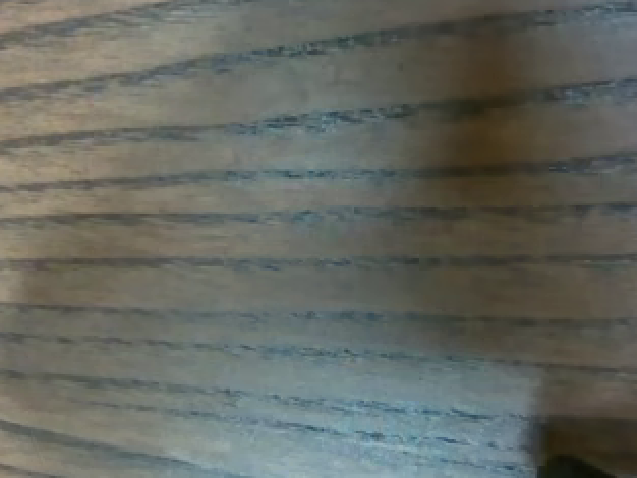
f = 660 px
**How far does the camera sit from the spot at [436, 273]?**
around 0.104m

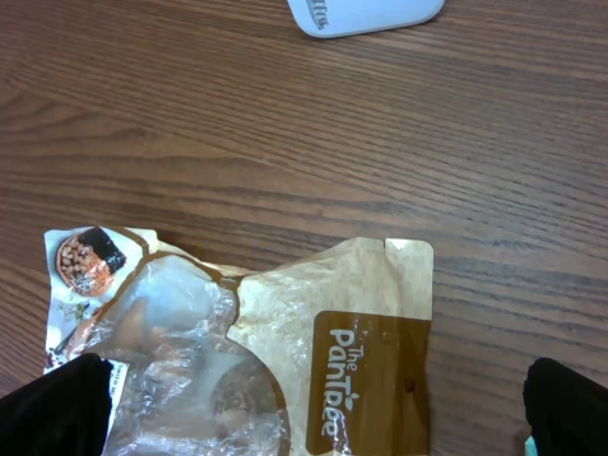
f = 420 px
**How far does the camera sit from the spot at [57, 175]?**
around 0.309m

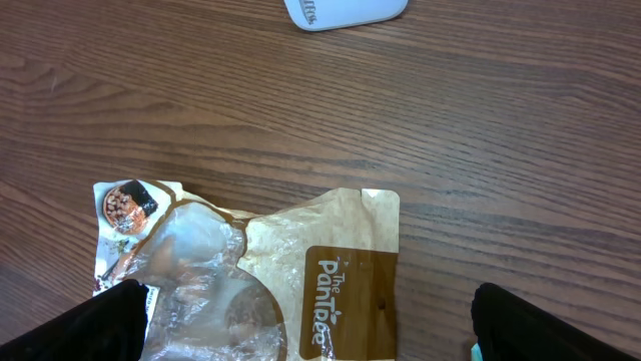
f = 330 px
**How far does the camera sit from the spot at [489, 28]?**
around 0.236m

